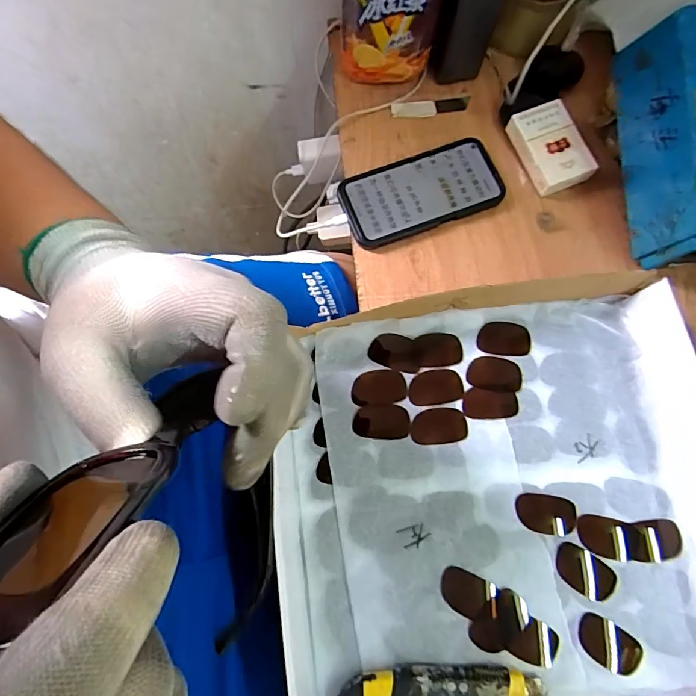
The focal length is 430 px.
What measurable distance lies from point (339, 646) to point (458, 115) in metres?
0.539

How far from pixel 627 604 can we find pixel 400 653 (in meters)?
0.189

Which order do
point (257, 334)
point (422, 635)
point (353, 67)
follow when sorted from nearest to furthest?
point (257, 334) < point (422, 635) < point (353, 67)

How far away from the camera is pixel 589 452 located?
382 mm

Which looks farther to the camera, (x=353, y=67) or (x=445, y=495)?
(x=353, y=67)

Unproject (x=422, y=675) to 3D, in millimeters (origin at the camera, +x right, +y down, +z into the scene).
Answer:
(57, 249, 326)

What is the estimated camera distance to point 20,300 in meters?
0.363

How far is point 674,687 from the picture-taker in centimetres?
33.4

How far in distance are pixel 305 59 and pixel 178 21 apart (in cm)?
15.9

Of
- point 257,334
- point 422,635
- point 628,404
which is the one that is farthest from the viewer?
point 628,404

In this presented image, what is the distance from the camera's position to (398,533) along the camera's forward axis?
36.4 cm

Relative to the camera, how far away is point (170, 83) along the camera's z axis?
0.613m

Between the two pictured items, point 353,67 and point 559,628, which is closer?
point 559,628

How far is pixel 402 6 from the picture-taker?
0.406 metres

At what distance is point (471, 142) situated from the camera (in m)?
0.466

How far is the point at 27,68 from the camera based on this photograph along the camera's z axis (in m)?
0.553

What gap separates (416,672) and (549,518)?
16.2 cm

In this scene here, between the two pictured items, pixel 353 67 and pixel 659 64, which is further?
pixel 353 67

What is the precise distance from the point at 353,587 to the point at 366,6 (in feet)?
1.703

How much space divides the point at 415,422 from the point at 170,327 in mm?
270

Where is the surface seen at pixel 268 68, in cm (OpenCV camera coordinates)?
(-10.9, -38.5, 59.1)

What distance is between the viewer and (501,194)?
0.452 meters

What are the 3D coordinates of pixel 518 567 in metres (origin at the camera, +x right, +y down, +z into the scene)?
(0.141, 0.181, 0.356)
